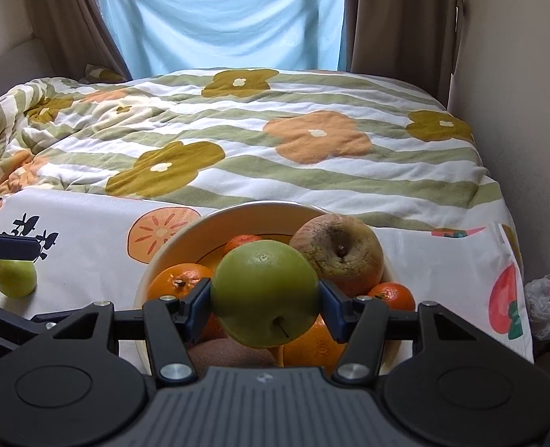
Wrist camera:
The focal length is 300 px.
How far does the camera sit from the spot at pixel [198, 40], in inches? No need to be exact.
51 in
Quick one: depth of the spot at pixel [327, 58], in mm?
1318 mm
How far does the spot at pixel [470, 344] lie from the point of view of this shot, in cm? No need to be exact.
6 cm
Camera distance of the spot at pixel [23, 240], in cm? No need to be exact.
17 cm
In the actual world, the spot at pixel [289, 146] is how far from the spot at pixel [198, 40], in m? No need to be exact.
1.02 m
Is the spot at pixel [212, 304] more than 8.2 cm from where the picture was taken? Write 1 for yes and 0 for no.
1
